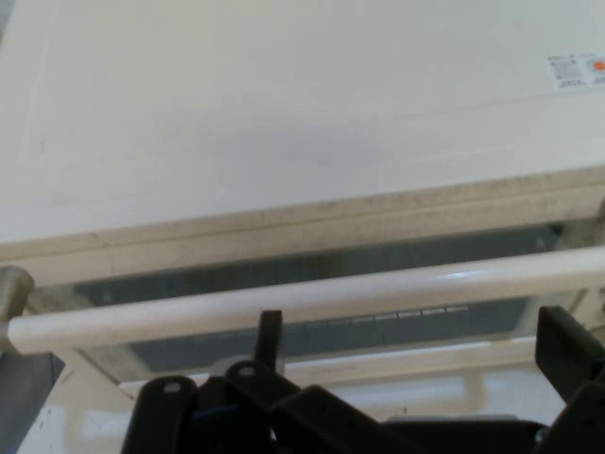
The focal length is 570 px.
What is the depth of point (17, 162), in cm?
36.3
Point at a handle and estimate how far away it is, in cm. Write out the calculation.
Pixel: (313, 301)
Opposite edges: (303, 283), (308, 320)
Size in the image = √((308 − 303)² + (320 − 283)²) = 37 px
Real size ≈ 2.1 cm
Depth = focal length × real size ÷ size in the image = 570 × 2.1 ÷ 37 = 32.4 cm
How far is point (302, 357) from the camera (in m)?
0.494
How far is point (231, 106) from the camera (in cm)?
37.1
